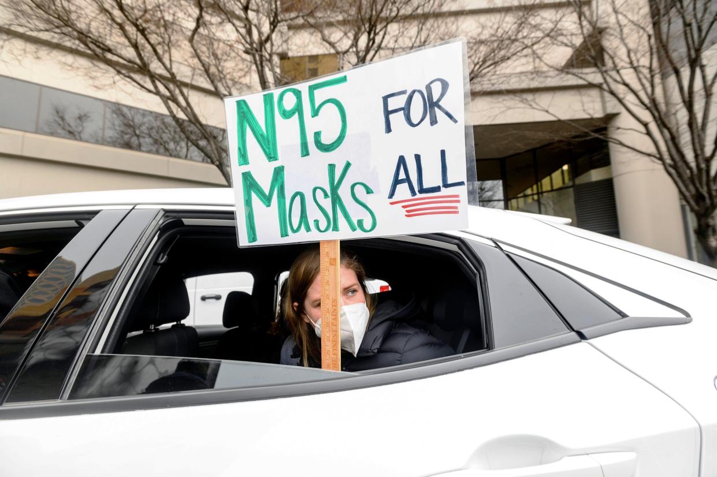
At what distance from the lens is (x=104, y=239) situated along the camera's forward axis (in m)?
1.17

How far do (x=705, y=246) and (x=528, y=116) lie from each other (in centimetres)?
590

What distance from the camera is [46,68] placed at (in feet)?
26.8

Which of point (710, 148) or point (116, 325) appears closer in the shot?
point (116, 325)

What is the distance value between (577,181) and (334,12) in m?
8.24

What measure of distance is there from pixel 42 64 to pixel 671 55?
10378 millimetres

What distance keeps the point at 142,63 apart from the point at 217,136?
3.50 metres

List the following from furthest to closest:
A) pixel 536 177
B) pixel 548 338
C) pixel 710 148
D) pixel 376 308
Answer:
pixel 536 177, pixel 710 148, pixel 376 308, pixel 548 338

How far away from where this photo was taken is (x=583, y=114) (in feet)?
30.9

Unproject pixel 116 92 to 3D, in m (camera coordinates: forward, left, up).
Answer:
(8.92, 5.25, 3.17)

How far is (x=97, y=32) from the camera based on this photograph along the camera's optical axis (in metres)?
5.65

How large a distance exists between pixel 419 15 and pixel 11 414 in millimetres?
6534

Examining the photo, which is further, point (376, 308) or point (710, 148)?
point (710, 148)

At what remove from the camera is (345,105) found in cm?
114

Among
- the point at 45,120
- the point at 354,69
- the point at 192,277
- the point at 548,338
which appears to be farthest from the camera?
the point at 45,120

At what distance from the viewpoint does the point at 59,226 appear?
139 centimetres

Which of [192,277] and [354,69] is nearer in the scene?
[354,69]

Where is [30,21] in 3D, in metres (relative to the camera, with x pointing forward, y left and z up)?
(5.12, 4.09, 2.71)

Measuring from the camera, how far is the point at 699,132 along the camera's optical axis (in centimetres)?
437

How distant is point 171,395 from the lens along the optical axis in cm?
92

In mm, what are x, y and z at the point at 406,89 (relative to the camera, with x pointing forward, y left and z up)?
(1075, -126, 390)

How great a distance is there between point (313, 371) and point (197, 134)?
9014 millimetres

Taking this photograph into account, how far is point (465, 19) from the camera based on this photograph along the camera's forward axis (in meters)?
6.93
